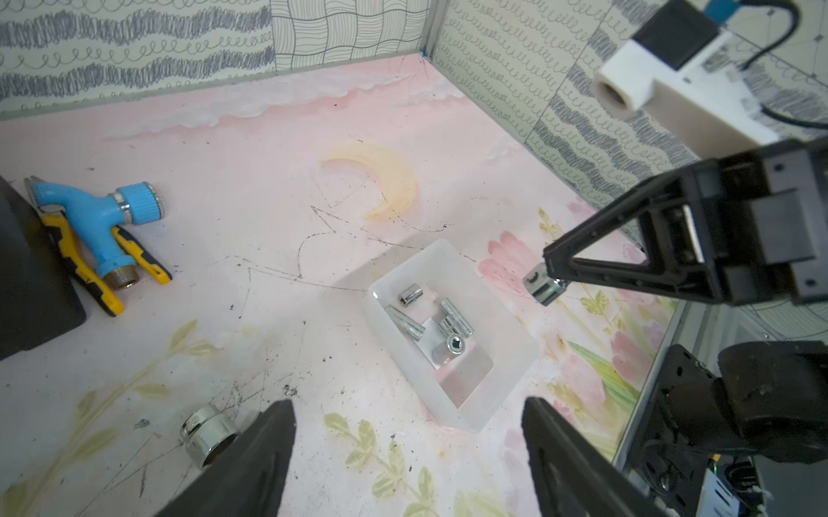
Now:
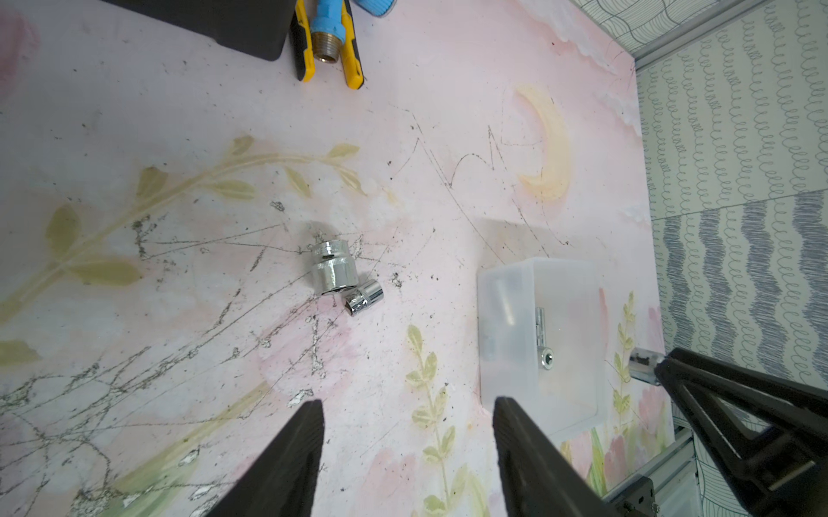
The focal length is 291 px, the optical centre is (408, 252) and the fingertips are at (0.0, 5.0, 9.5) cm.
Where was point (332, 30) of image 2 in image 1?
[114, 266]
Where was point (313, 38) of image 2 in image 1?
[106, 281]
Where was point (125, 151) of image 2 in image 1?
out of view
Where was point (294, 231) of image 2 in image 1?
[167, 431]
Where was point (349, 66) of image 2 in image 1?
[150, 272]
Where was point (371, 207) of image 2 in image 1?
[232, 353]
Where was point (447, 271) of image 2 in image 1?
[337, 343]
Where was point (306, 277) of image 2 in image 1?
[195, 460]
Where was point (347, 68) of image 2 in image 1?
[152, 274]
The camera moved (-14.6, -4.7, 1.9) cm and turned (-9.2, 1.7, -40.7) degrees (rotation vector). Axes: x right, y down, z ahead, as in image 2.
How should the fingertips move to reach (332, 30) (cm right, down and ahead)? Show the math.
In image 1: (114, 266)
Lens distortion: small
With the camera's turn undone = (114, 266) rotated by (9.2, -1.7, 40.7) degrees = (162, 5)
Shift in x = 162 − 332 = -170 px
Pixels from centre = 162 − 408 = -246 px
Depth = (focal length × move right − pixels from centre × move ahead) / shift = (291 × (-14.6) − (-246) × 1.9) / (-170) = (-4248.6 − (-467.4)) / (-170) = -3781.2 / (-170) = 22.2 cm
Right of the camera ≈ -5.8 cm
Down from the camera ≈ -15.9 cm
Offset = (right, down, depth) − fingertips = (-5.8, -15.9, 22.2) − (0.0, 5.0, 9.5) = (-5.8, -20.9, 12.7) cm
Would closing now pinch that exact spot? no
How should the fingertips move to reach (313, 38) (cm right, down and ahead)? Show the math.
In image 1: (106, 281)
Lens distortion: small
With the camera's turn undone = (106, 281) rotated by (9.2, -1.7, 40.7) degrees = (146, 13)
Shift in x = 146 − 313 = -167 px
Pixels from centre = 146 − 408 = -262 px
Depth = (focal length × move right − pixels from centre × move ahead) / shift = (291 × (-14.6) − (-262) × 1.9) / (-167) = (-4248.6 − (-497.8)) / (-167) = -3750.8 / (-167) = 22.5 cm
Right of the camera ≈ -7.3 cm
Down from the camera ≈ -15.5 cm
Offset = (right, down, depth) − fingertips = (-7.3, -15.5, 22.5) − (0.0, 5.0, 9.5) = (-7.3, -20.5, 13.0) cm
Would closing now pinch that exact spot? no
